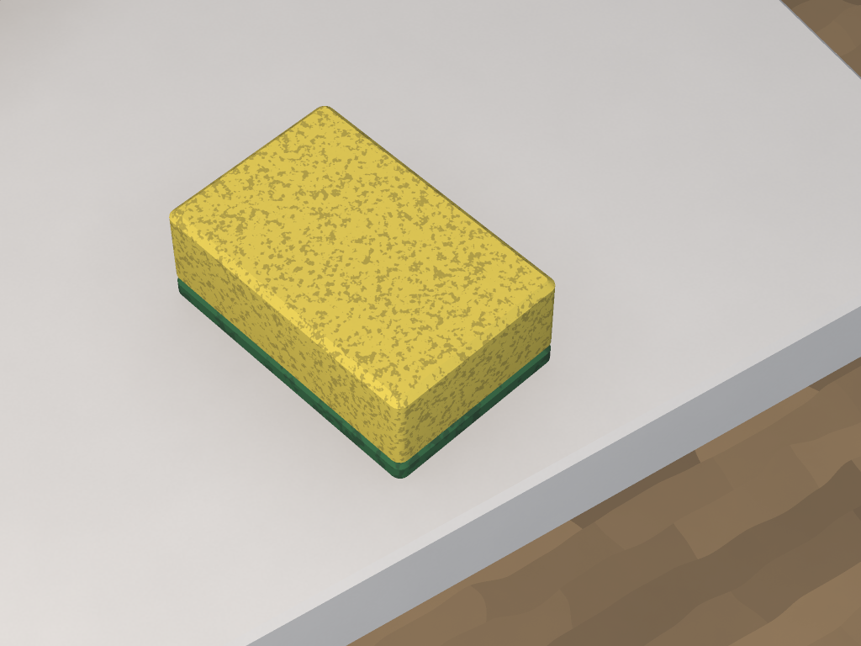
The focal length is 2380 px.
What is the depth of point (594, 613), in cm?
132.7
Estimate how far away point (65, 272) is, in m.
0.63
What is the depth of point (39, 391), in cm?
60.7
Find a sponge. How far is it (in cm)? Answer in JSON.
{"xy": [363, 288], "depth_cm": 58.6}
